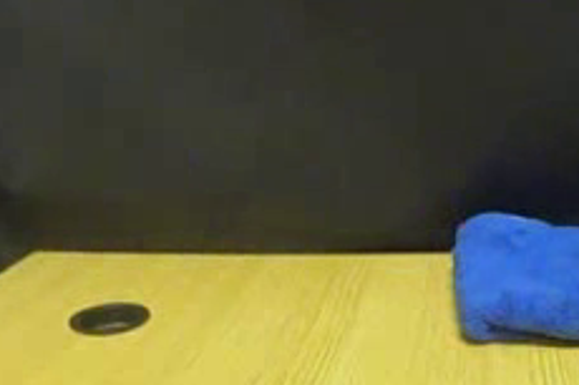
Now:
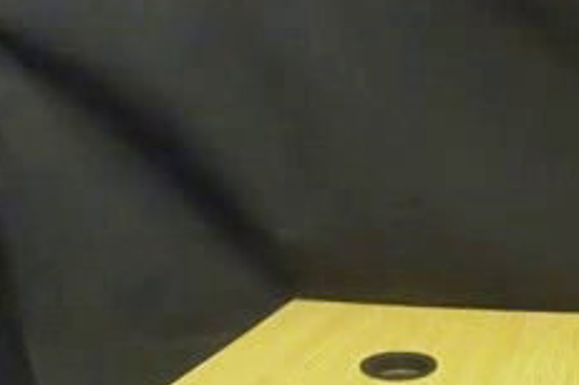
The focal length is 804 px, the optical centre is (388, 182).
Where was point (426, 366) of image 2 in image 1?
[138, 319]
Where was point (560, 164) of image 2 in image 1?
[278, 97]
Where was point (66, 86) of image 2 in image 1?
out of view
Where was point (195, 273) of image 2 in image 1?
out of view
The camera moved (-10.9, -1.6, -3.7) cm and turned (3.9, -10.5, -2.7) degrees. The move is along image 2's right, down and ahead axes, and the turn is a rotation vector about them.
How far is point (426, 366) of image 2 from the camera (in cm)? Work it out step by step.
Match in image 1: (138, 319)
Lens distortion: too large to triangulate
Depth ≈ 58.1 cm
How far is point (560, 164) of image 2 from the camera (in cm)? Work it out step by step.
Match in image 1: (278, 97)
Lens distortion: too large to triangulate
Depth ≈ 64.2 cm
